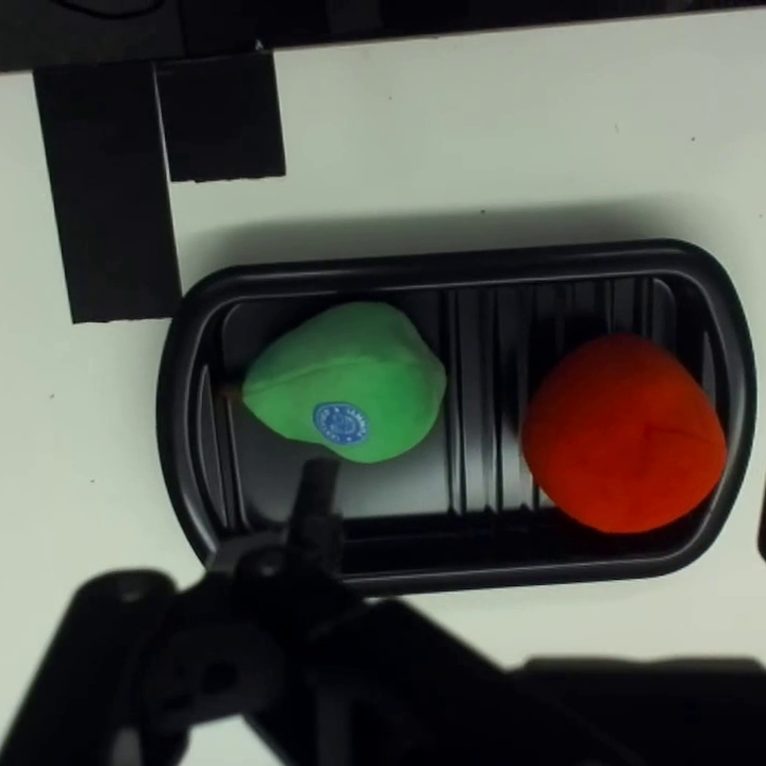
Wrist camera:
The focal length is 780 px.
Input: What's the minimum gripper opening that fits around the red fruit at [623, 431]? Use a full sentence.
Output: The red fruit at [623, 431] measures 7.6 cm across.
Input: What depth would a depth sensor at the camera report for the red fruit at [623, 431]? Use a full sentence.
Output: Seen from the camera, the red fruit at [623, 431] lies at a depth of 30.1 cm.
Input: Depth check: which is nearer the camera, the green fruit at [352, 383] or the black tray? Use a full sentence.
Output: Between the green fruit at [352, 383] and the black tray, the lens is nearest to the green fruit.
